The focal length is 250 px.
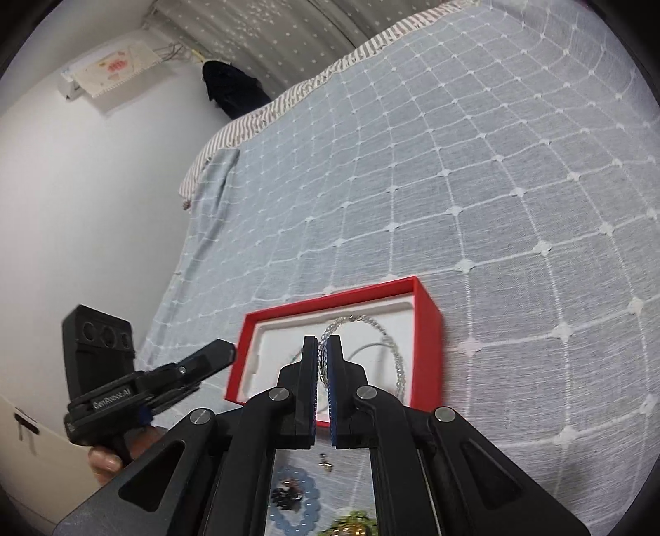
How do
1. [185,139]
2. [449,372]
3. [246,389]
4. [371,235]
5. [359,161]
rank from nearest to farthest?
[449,372] → [246,389] → [371,235] → [359,161] → [185,139]

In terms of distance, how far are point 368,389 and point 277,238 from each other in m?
0.397

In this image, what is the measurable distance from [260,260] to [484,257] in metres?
0.368

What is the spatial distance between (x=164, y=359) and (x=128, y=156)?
171.6cm

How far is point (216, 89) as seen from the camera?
180.9cm

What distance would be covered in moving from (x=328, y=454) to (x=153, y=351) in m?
0.669

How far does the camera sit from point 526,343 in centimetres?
12.5

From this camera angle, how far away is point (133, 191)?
53.66 inches

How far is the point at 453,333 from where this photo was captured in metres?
0.168

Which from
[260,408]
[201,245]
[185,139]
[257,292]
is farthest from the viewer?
[185,139]

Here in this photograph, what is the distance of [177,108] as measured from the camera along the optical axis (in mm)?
1635

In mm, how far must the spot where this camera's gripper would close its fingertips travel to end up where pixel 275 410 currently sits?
60

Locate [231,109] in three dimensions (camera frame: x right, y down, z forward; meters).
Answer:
(-0.960, -1.777, 2.083)

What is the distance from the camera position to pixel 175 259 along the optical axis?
1.618 metres

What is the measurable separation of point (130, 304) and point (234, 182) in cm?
117.3

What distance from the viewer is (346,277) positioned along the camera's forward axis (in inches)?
10.85

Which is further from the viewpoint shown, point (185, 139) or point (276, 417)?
point (185, 139)

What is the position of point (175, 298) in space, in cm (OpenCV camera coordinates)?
(-45.3, 5.9, 68.0)

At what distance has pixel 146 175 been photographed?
56.99 inches

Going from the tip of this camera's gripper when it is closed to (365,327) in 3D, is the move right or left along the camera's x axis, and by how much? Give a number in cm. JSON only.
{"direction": "right", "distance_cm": 2.9}

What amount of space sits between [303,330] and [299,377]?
4.90 inches

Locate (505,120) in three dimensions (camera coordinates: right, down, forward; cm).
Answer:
(25.8, -22.6, 23.4)

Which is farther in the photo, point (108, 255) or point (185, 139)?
point (185, 139)

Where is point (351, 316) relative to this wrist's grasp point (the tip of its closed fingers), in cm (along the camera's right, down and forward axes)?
(2.0, -0.9, 5.9)

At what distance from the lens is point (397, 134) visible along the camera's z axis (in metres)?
0.396

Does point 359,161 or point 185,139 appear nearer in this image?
point 359,161

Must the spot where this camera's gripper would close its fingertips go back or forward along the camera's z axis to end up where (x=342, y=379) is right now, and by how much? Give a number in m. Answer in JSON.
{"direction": "back", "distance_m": 0.039}
